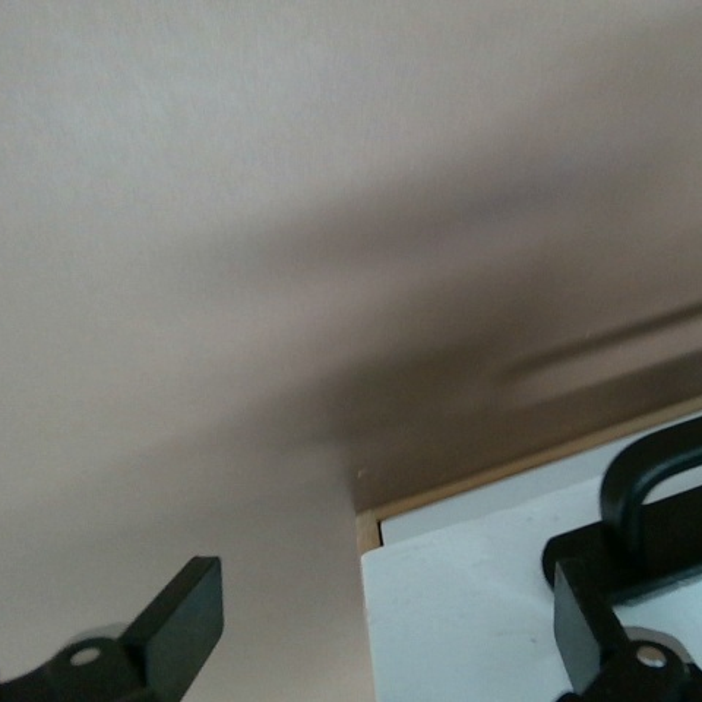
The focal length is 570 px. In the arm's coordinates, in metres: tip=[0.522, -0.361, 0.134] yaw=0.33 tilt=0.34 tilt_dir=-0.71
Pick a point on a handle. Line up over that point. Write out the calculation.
Handle: at (682, 446)
Where the gripper would land: (357, 380)
Offset right in the picture: about 0.091 m
Offset up in the picture: about 0.028 m (measured in the arm's xy plane; from this camera angle, the point appears below the landing spot)
Picture right, in the arm's axes = (cos(yaw), sin(yaw)) = (cos(0.33), sin(0.33)) = (0.946, 0.324)
Picture up, in the arm's axes = (-sin(yaw), cos(yaw)) = (-0.324, 0.946)
Move = offset right * picture right + offset up * picture up = 0.091 * (0.946, 0.324) + 0.028 * (-0.324, 0.946) = (0.077, 0.056) m
New position = tip + move = (0.522, -0.361) + (0.077, 0.056) = (0.599, -0.305) m
Distance to move = sqrt(0.077^2 + 0.056^2) = 0.095 m
Lined up before the move (within 0.02 m)? 0.095 >= 0.02, so no
